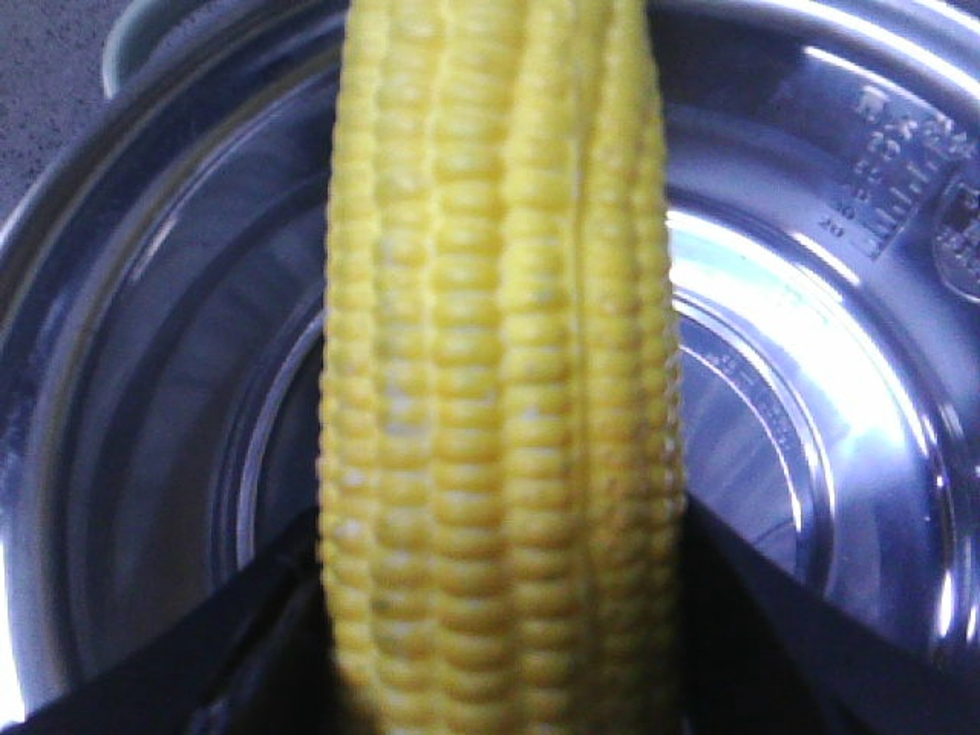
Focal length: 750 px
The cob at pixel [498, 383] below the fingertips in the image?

no

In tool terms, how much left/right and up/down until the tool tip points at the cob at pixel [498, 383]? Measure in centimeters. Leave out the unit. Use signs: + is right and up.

-0.1, 4.0

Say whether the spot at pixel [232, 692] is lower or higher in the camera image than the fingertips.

lower

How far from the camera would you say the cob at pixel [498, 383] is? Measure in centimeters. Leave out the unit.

7.8

